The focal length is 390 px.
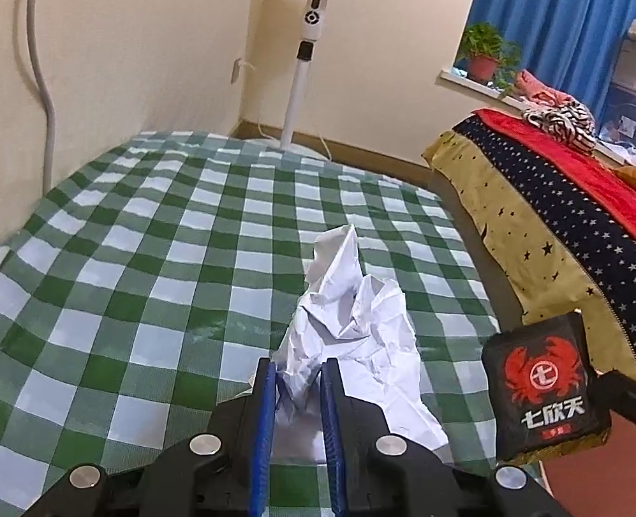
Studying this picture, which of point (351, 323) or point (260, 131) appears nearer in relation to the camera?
point (351, 323)

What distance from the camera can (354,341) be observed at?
0.441 feet

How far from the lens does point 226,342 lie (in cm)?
26.3

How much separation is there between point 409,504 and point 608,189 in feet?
2.385

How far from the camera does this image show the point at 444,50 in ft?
4.473

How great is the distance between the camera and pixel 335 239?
0.488 ft

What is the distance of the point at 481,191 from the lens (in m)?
0.890

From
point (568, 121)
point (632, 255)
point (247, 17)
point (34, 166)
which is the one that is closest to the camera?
point (34, 166)

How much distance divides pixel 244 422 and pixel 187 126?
0.876m

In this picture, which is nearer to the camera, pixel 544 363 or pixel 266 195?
pixel 544 363

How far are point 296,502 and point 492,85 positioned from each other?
2.022m

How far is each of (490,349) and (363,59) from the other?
1.434 metres

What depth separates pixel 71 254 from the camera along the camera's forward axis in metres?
0.275

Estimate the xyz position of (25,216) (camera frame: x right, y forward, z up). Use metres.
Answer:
(-0.287, 0.308, 0.045)

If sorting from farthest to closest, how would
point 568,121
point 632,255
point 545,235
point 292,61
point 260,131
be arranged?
1. point 260,131
2. point 292,61
3. point 568,121
4. point 545,235
5. point 632,255

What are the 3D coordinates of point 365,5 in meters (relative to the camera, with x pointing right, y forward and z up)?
(0.188, 1.258, 0.955)

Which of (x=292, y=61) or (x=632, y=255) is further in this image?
(x=292, y=61)

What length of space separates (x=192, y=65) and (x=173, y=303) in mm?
657

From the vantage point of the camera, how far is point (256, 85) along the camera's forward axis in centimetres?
144.5

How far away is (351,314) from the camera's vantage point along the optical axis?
0.442 ft

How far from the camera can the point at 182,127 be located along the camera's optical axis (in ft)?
2.609

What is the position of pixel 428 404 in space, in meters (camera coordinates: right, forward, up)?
(0.080, 0.258, -0.103)

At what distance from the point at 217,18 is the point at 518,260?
84.8 cm
